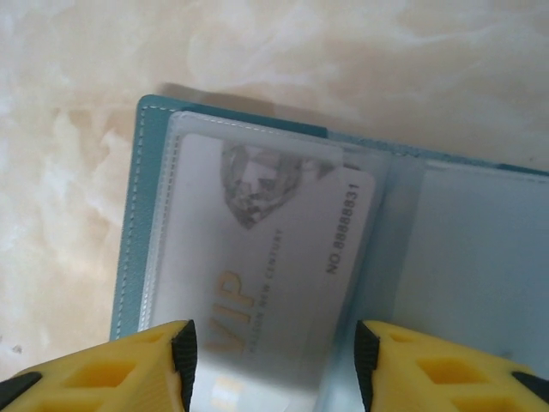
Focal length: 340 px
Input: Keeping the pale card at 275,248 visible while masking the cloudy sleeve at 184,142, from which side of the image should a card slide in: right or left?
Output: left
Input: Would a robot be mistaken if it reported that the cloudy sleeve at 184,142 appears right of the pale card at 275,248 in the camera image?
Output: yes
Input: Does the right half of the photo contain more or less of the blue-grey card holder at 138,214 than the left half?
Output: less
